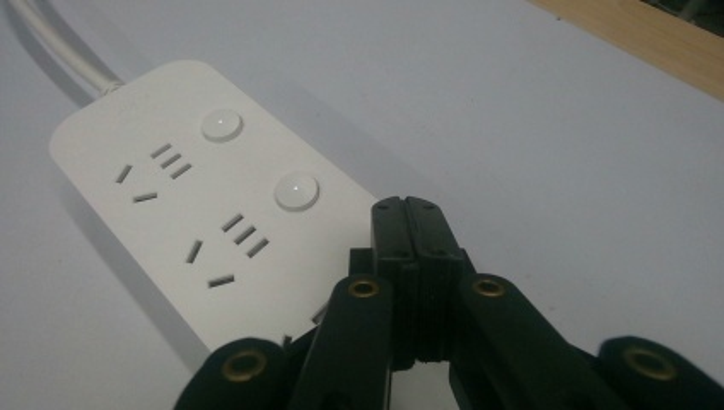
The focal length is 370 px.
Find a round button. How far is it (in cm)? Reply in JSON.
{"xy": [297, 187], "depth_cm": 12.1}
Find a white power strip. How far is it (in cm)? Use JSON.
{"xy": [234, 214], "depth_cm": 11.7}
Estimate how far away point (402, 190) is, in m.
0.162
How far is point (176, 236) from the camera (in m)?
0.114
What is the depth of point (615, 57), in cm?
20.5
